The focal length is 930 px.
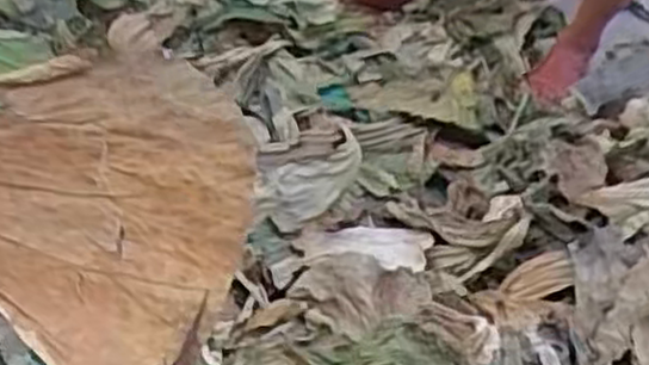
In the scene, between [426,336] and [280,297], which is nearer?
[426,336]

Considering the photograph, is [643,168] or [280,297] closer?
[280,297]

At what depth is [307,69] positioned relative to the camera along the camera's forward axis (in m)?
1.864

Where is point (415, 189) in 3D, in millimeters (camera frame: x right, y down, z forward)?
(142, 10, 1463)

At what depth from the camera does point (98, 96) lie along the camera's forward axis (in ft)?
1.658

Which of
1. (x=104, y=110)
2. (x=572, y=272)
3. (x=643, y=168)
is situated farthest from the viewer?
(x=643, y=168)

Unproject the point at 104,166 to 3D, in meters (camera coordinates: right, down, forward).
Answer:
(-0.118, -0.009, 0.488)

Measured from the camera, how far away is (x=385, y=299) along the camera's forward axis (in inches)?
46.15

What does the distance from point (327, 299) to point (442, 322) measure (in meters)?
0.144

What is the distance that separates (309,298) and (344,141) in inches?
15.02

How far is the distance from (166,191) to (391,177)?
3.330ft

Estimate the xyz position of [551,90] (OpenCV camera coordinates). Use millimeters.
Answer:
(428, -174, 1789)

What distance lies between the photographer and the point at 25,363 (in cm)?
114.2

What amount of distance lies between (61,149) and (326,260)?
0.762 metres

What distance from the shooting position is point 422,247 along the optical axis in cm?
129.7

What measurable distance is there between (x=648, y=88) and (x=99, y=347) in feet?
4.489

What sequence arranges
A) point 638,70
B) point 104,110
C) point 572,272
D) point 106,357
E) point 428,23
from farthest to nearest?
1. point 428,23
2. point 638,70
3. point 572,272
4. point 104,110
5. point 106,357

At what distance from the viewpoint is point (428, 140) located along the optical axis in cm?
152.2

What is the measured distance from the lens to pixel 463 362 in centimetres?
108.6

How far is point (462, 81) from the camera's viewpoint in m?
1.770

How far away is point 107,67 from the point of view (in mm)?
519

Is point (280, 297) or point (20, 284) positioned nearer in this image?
point (20, 284)

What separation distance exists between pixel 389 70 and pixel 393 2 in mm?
323
